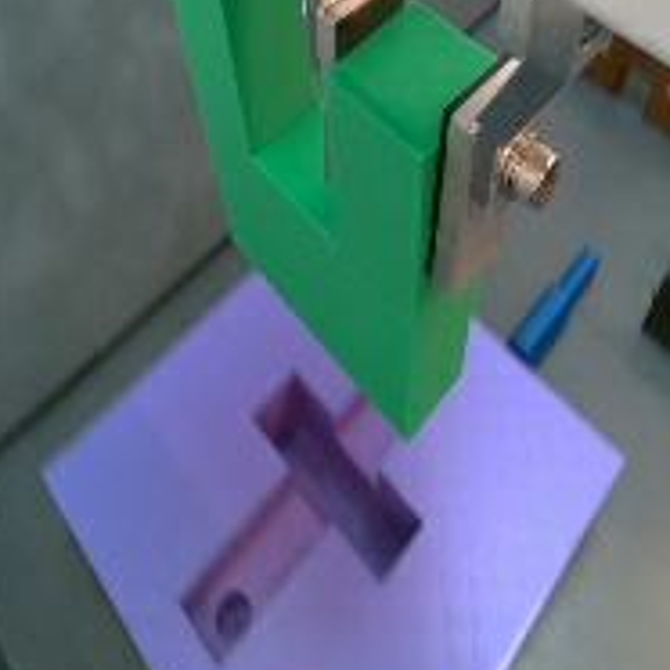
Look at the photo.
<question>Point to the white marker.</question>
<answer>I can't answer that: there isn't a white marker in the photo.</answer>
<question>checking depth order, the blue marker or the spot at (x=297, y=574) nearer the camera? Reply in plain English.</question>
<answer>Pretty sure it's the spot at (x=297, y=574).</answer>
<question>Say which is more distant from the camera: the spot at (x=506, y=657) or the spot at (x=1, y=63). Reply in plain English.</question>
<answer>Farther: the spot at (x=1, y=63)</answer>
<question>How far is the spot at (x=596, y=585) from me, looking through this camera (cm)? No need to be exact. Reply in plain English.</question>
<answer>I'd say 33 centimeters.</answer>
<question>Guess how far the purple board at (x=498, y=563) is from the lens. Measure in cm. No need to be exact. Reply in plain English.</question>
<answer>Roughly 28 centimeters from the viewpoint.</answer>
